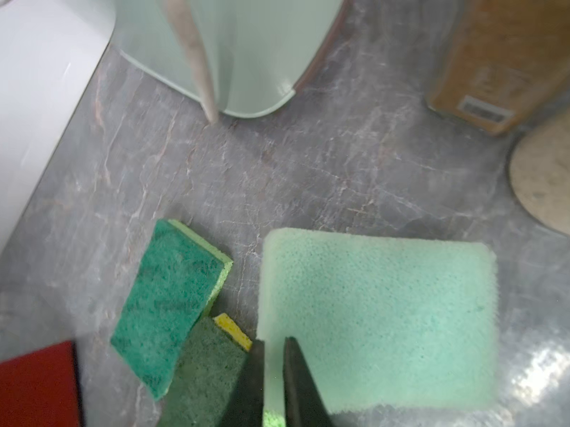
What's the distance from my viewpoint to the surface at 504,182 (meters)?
0.141 meters from the camera.
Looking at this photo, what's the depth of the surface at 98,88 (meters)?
0.275 meters or so.
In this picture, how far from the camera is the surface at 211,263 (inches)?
I'd say 7.1 inches.
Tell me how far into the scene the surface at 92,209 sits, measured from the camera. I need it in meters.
It's roughly 0.259 meters from the lens.
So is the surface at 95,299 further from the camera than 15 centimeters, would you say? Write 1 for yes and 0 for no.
1
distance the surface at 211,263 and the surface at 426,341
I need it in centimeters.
Just about 14.1 centimeters.
